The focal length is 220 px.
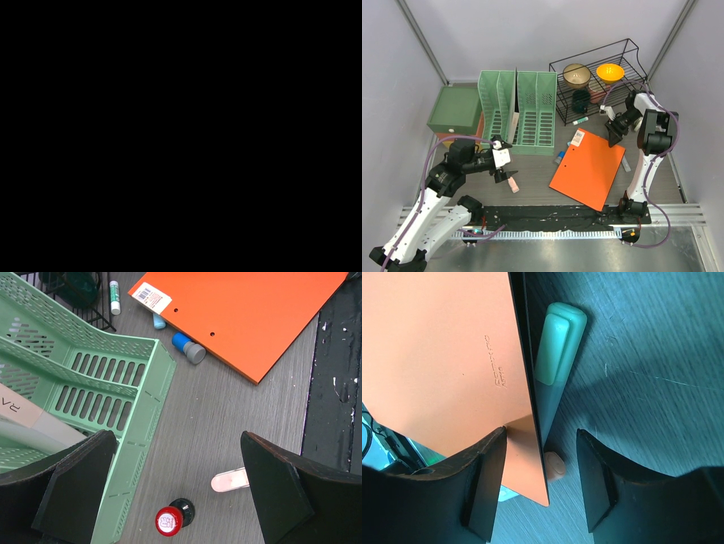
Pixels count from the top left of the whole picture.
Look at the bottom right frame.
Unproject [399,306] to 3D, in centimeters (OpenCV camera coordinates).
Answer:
(-9.9, -6.9, 15.0)

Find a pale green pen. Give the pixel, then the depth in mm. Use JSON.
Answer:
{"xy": [557, 346], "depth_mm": 123}

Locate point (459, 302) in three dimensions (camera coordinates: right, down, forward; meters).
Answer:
(-0.045, -0.056, 0.117)

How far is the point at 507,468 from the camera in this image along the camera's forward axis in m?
0.18

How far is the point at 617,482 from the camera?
0.217 ft

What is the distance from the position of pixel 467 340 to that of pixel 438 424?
11.1cm

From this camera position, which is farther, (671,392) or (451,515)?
(671,392)

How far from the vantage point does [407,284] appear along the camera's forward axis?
0.13m

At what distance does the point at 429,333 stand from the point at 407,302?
0.078ft

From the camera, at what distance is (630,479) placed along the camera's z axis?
0.06m

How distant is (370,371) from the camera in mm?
236

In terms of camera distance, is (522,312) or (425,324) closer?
(522,312)

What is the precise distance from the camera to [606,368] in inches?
5.22

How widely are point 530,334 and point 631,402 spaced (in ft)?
0.26

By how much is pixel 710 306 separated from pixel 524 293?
86 millimetres

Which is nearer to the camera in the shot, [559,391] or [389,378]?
[559,391]

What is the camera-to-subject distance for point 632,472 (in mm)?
76

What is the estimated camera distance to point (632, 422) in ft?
0.46
